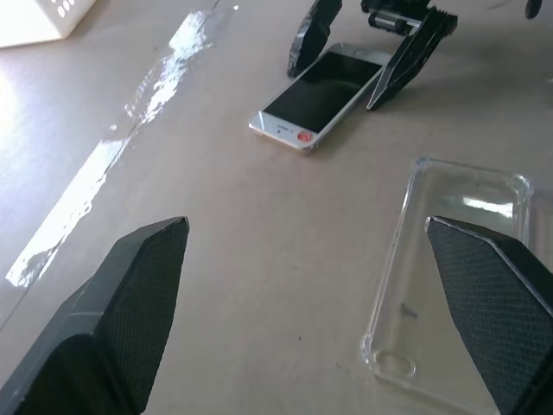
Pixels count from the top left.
Query: Report the depth value at the smartphone at pixel (320, 87). Give it in centimeters.
Result: 25.5
Query: What distance separates the surface at (207, 367) from the camera in centimeters?
Result: 15.0
Query: How far back from the lens is the surface at (179, 214) in centimeters?
Result: 20.5
Query: Find the depth of the surface at (235, 350). Give it in centimeters.
Result: 15.3
Query: Which is the closer of the two, the surface at (306, 72) or the surface at (49, 195)?
Result: surface at (49, 195)
Query: what is distance of the surface at (404, 86) to the camera
Give it in centimeters.
Result: 24.9
Query: Where along the depth axis is the surface at (129, 196), counting from the camera in centimeters?
Result: 22.1
Query: Kindly provide the distance between the surface at (404, 86) and the smartphone at pixel (320, 87). Give it in centimeters.
Result: 6.2
